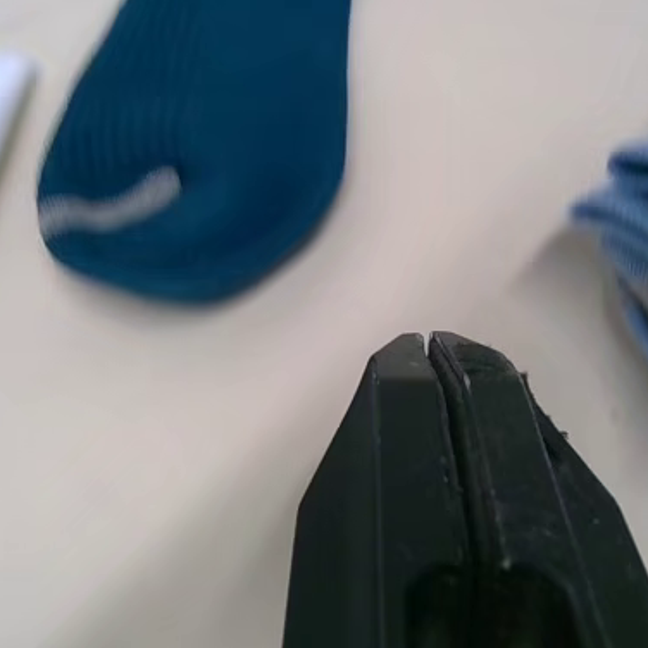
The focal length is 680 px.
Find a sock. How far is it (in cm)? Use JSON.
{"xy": [192, 168], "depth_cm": 17.9}
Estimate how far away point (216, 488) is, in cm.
14.1
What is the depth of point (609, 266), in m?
0.170
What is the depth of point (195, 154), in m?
0.182
